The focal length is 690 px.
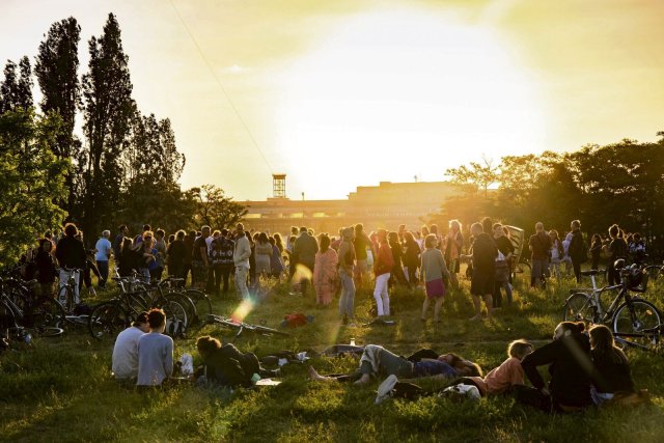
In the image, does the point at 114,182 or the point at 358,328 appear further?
the point at 114,182

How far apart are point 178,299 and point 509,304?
23.6ft

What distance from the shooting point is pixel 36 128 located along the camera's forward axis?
15.6m

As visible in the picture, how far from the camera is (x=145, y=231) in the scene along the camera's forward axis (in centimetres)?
1852

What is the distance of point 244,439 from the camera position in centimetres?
703

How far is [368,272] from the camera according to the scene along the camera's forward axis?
23.2 metres

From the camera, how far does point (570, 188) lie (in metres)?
59.9

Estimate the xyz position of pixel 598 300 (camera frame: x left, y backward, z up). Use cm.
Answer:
(-454, -1181, -134)

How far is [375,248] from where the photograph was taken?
20.5 meters

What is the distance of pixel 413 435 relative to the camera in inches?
271

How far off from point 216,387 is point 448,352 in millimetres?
4083

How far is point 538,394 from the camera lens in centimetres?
756

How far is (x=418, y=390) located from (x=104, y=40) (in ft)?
122

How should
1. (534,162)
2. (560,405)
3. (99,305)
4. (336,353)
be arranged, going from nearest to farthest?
(560,405) < (336,353) < (99,305) < (534,162)

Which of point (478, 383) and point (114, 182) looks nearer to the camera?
point (478, 383)

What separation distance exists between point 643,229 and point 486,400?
5305 centimetres

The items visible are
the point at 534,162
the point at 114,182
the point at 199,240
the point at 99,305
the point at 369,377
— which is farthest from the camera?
the point at 534,162

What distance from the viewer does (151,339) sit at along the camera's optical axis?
930cm

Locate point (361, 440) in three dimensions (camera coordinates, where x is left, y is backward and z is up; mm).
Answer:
(-292, -6840, -2161)

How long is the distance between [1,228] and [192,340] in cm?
452

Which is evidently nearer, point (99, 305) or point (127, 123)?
point (99, 305)

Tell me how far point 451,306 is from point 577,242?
566 cm

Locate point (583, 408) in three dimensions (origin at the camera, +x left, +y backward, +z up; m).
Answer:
(-2.66, -7.32, -1.97)
